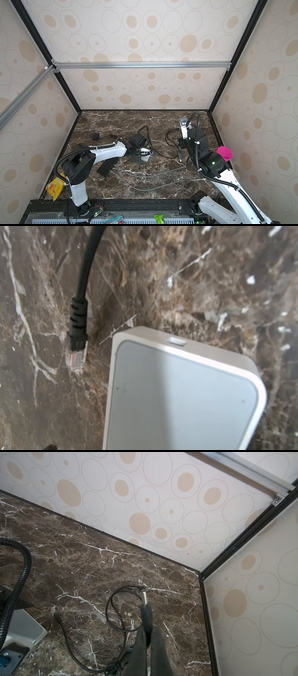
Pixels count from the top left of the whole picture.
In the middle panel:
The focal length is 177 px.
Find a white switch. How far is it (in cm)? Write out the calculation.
Position in the image: (178, 415)
Edge pixels: (106, 416), (255, 430)
Apparent size = √((255 - 106)² + (430 - 416)²) = 150 px
True size ≈ 7.4 cm
Distance = focal length × true size / apparent size = 177 × 7.4 / 150 = 8.7 cm
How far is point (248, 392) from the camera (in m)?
0.068
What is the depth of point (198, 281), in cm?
8.5
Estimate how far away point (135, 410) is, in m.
0.093
